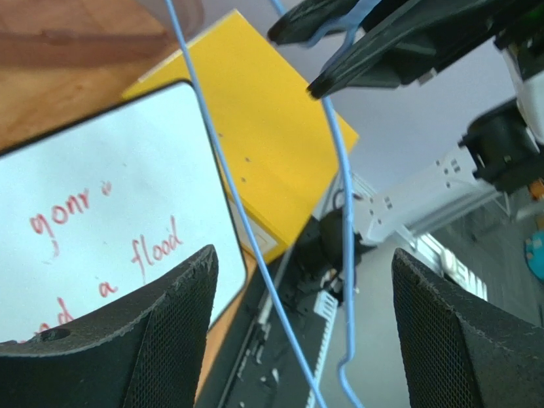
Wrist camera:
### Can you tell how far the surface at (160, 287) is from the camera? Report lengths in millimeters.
about 107mm

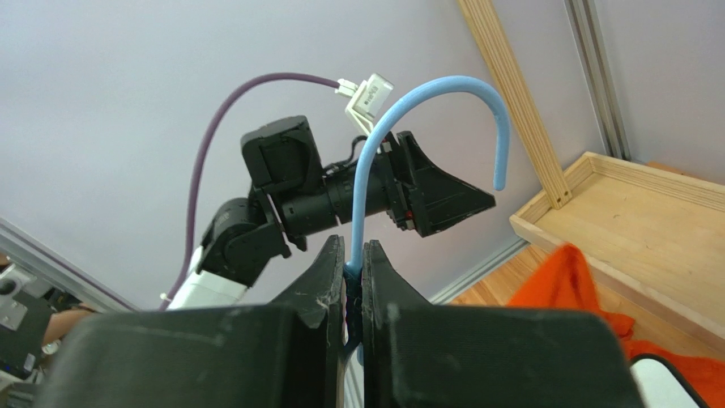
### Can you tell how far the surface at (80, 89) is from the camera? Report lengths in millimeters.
about 534mm

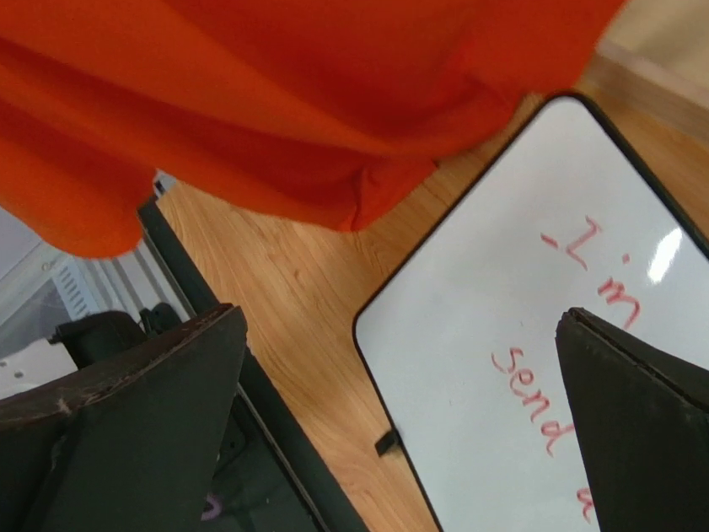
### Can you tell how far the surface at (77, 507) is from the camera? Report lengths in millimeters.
about 80mm

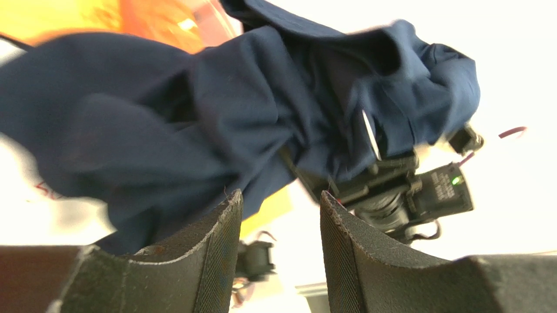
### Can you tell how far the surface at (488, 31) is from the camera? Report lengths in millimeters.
about 724mm

